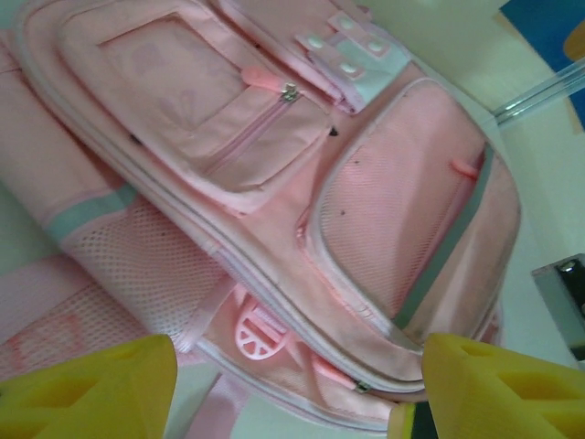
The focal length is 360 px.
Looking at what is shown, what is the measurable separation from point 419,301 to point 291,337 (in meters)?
0.084

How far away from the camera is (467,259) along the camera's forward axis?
10.37 inches

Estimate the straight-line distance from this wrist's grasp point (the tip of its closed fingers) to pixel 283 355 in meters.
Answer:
0.131

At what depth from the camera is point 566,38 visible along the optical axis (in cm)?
67.7

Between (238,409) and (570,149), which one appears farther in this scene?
(570,149)

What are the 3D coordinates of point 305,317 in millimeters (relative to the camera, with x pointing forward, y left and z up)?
(207, -7, -57)

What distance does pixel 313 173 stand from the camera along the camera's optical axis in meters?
0.236

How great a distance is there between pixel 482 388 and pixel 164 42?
0.847 ft

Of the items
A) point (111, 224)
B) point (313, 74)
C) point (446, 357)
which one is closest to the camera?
point (446, 357)

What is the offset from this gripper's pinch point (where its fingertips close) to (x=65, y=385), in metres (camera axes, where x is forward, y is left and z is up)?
(-0.022, 0.048, 0.001)

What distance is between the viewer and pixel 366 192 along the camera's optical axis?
0.240 m

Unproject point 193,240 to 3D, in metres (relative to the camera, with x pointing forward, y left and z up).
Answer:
(0.193, 0.053, -0.011)

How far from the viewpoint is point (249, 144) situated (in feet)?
0.726

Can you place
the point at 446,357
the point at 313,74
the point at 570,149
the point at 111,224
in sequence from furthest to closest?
the point at 570,149
the point at 313,74
the point at 111,224
the point at 446,357

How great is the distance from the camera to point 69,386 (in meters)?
0.072

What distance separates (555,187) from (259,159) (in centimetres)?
77.1

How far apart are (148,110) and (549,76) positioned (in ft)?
2.864

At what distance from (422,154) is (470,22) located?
501 mm

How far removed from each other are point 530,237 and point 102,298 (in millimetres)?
743

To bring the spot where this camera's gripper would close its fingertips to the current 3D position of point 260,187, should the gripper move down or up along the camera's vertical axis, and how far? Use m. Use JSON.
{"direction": "up", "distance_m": 0.053}

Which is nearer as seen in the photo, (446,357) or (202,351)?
(446,357)

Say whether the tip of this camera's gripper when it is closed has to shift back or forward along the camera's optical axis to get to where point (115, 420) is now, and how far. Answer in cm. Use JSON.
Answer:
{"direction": "back", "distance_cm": 2.8}

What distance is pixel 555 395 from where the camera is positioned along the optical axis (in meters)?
0.066

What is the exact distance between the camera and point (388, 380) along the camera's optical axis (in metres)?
0.225

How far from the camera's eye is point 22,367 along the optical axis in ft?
0.560

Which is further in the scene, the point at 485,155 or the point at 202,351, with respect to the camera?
the point at 485,155

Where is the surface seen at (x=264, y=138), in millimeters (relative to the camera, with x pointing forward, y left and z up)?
(229, 18, 51)
